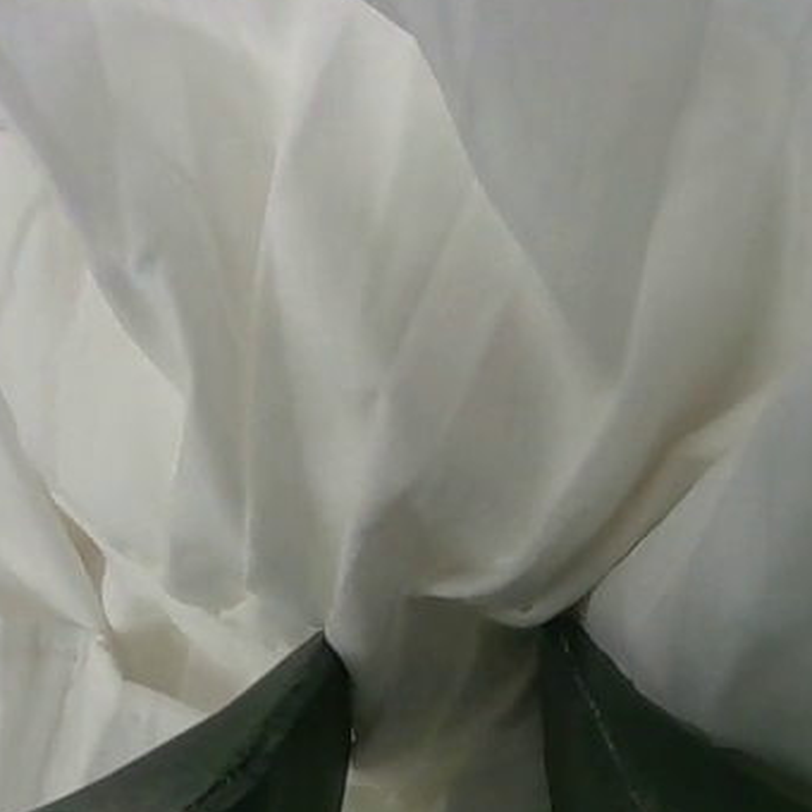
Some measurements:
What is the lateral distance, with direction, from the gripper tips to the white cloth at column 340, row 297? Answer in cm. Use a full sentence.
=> To be in line with the white cloth at column 340, row 297, the fingertips should slide 1.6 cm left.
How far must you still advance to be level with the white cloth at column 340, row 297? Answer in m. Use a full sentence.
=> The white cloth at column 340, row 297 lies ahead of the gripper tips, along the gripper axis, by 0.037 m.
